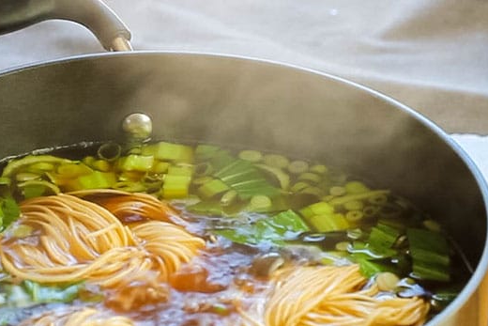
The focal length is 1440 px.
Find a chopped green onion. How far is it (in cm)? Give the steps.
Position in the image: (30, 162)
Edge pixels: (3, 169), (70, 160)
Size in pixels = sqrt((70 - 3)^2 + (169 - 160)^2) = 68 px
Actual size: about 3.3 cm
Depth = focal length * actual size / size in pixels = 1440 * 3.3 / 68 = 69.9 cm
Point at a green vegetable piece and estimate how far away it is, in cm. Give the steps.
Position in the image: (267, 229)
Edge pixels: (217, 234), (306, 224)
Size in pixels = sqrt((306 - 217)^2 + (234 - 224)^2) = 90 px
Actual size: about 4.0 cm
Depth = focal length * actual size / size in pixels = 1440 * 4.0 / 90 = 64.0 cm
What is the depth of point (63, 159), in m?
0.701
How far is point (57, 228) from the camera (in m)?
0.642
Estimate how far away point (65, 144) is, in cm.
70.9
